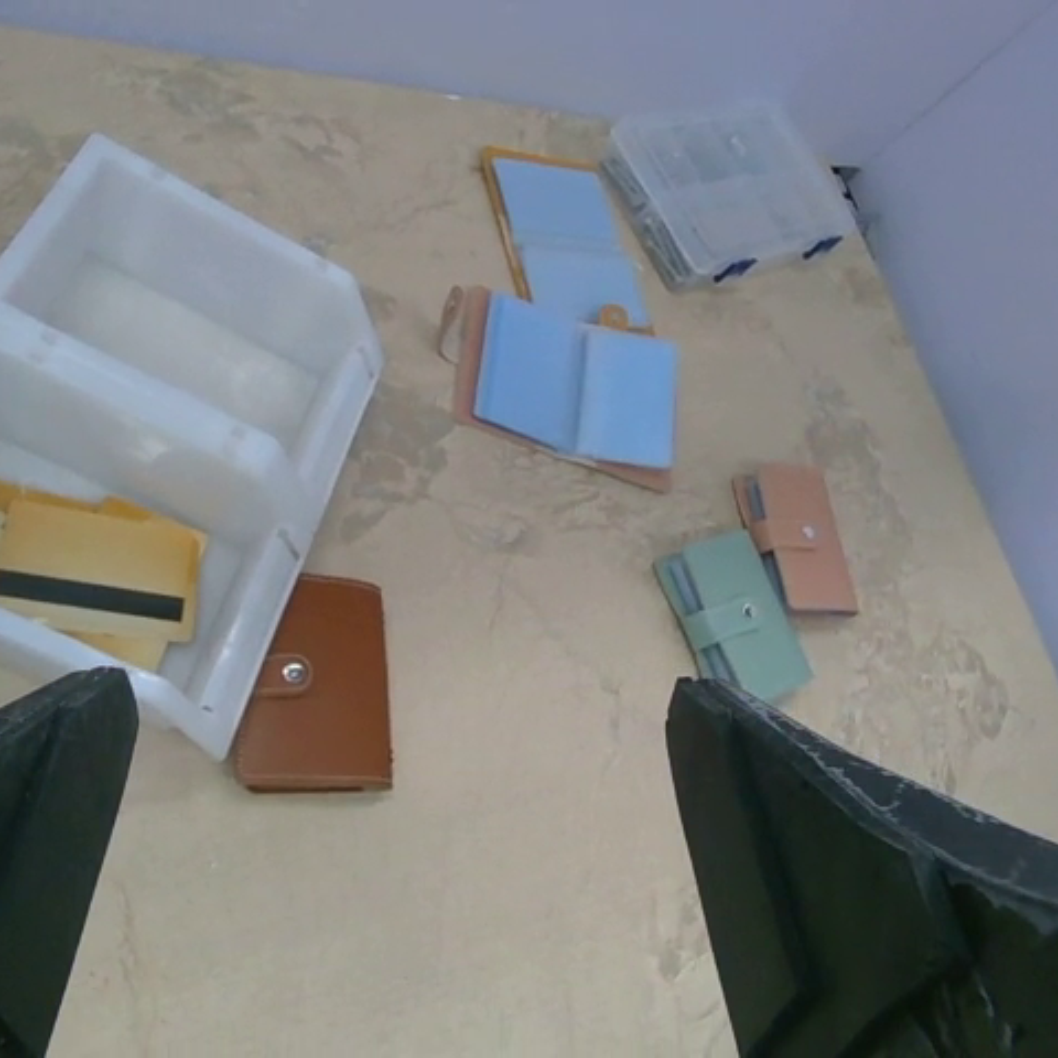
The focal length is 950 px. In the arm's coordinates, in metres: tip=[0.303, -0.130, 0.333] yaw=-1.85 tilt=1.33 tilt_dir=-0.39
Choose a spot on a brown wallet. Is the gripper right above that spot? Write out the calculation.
Brown wallet: at (316, 710)
Spot straight below the gripper: (126, 892)
Gap right in the image ≈ 0.075 m
Gap up in the image ≈ 0.085 m
Image right, in the arm's axes = (cos(yaw), sin(yaw)) = (cos(-1.85), sin(-1.85)) = (-0.276, -0.961)
Image up, in the arm's axes = (-sin(yaw), cos(yaw)) = (0.961, -0.276)
Move = gap right · image right + gap up · image up = 0.075 · (-0.276, -0.961) + 0.085 · (0.961, -0.276) = (0.061, -0.096) m
Goal = tip + move = (0.303, -0.130) + (0.061, -0.096) = (0.364, -0.226) m
Length of the move = √(0.061² + (-0.096)²) = 0.114 m
Lined up (within 0.02 m)? 0.114 ≥ 0.02, so no
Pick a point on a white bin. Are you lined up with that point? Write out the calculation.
White bin: at (162, 331)
Spot straight below the gripper: (126, 892)
Gap right in the image ≈ -0.025 m, after correcting for the viewing angle (in raw pixels, the point is right of the landing spot)
Gap up in the image ≈ 0.286 m
Image right, in the arm's axes = (cos(yaw), sin(yaw)) = (cos(-1.85), sin(-1.85)) = (-0.276, -0.961)
Image up, in the arm's axes = (-sin(yaw), cos(yaw)) = (0.961, -0.276)
Move = gap right · image right + gap up · image up = -0.025 · (-0.276, -0.961) + 0.286 · (0.961, -0.276) = (0.282, -0.055) m
Goal = tip + move = (0.303, -0.130) + (0.282, -0.055) = (0.585, -0.185) m
Length of the move = √(0.282² + (-0.055)²) = 0.287 m
Lined up (within 0.02 m)? 0.287 ≥ 0.02, so no
